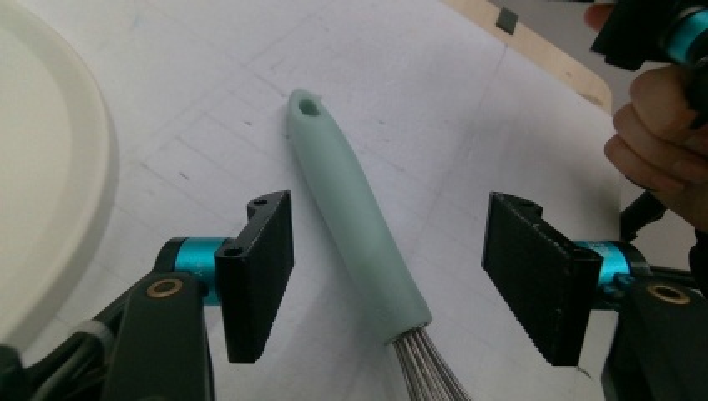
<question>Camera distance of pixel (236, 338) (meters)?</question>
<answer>0.073 m</answer>
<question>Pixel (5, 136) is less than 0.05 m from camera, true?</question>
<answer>no</answer>
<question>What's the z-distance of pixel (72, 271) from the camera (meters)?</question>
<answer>0.119 m</answer>
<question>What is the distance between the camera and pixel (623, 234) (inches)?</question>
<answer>10.0 in</answer>
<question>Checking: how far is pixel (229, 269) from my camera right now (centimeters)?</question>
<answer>7.0 cm</answer>
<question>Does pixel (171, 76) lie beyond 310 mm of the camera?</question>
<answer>no</answer>
